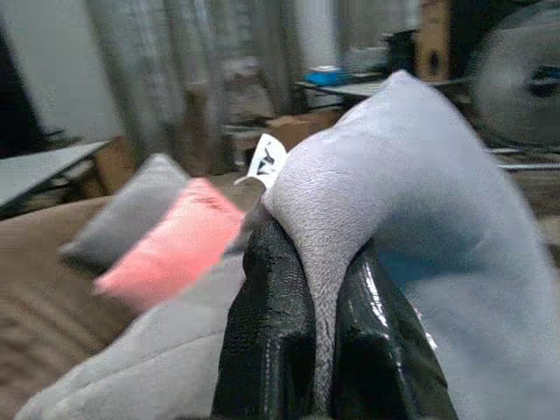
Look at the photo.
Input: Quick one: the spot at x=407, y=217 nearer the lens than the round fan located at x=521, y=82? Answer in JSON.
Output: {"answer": true}
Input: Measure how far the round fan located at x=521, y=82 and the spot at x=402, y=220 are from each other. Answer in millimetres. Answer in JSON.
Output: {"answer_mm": 1359}
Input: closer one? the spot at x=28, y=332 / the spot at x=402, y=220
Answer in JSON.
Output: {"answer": "spot at x=402, y=220"}
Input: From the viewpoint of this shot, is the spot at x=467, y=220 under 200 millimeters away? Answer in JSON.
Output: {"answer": true}
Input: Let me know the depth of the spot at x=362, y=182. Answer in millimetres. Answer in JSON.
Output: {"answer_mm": 77}
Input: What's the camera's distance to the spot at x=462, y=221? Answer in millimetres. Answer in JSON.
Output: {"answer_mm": 102}
